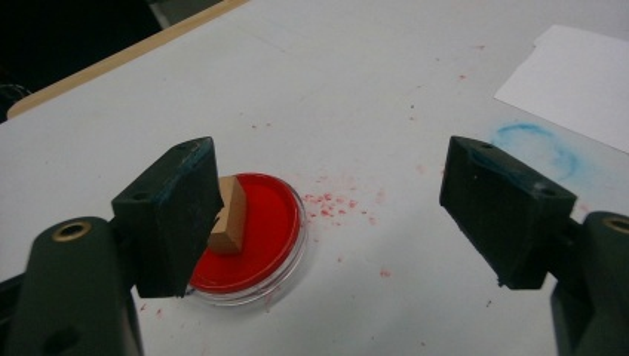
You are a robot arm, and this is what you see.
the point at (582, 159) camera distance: 18.3 centimeters
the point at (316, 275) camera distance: 17.0 centimeters
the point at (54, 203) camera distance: 24.5 centimeters
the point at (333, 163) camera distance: 21.7 centimeters
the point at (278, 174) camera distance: 22.1 centimeters
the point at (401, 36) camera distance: 30.1 centimeters
